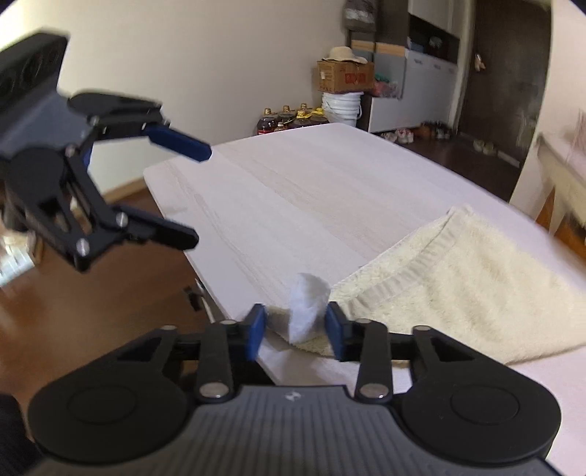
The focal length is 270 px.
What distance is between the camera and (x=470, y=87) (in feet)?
7.614

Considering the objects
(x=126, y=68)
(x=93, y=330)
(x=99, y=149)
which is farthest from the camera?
(x=99, y=149)

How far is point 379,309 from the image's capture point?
180mm

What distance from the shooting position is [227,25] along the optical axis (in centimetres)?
123.4

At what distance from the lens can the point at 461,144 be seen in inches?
96.80

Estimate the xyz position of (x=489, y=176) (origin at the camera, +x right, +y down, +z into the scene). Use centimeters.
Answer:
(174.5, -64.4, 189.3)

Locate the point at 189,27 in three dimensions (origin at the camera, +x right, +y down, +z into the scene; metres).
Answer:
(-0.609, -1.304, 1.118)

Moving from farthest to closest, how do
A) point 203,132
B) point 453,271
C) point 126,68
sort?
1. point 203,132
2. point 126,68
3. point 453,271

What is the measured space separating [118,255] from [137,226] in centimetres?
122.9

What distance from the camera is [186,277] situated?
103.5cm

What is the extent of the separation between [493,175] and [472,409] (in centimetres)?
270.9

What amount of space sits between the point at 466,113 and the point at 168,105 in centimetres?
322.1

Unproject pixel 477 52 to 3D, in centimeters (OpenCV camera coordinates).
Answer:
(216.9, -231.0, 200.4)

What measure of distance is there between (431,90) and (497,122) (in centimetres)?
94.5

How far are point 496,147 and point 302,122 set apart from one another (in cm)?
238.6

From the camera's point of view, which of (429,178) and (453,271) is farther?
(429,178)

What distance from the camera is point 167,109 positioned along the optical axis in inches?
54.60

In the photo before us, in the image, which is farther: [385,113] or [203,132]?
[385,113]

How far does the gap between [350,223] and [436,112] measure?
3.055 metres

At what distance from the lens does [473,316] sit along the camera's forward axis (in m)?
0.173

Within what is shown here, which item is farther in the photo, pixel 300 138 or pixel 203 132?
pixel 203 132

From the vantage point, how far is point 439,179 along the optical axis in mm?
356

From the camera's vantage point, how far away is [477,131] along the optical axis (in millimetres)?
2501
